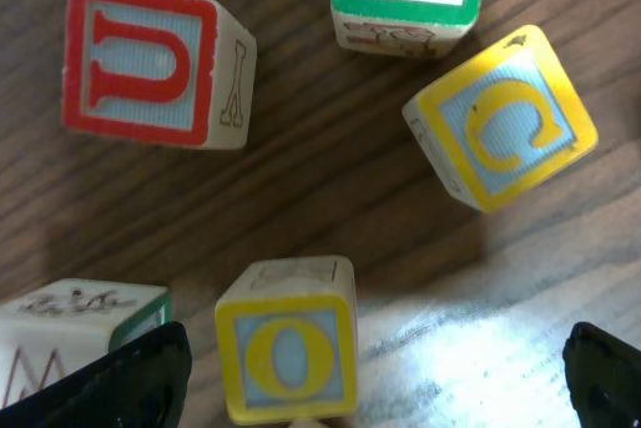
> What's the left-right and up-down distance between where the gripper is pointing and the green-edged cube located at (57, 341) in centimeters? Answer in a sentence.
Adjust 6.8 cm to the left and 0.7 cm up.
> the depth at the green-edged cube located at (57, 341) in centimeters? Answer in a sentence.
That's 8.7 cm.
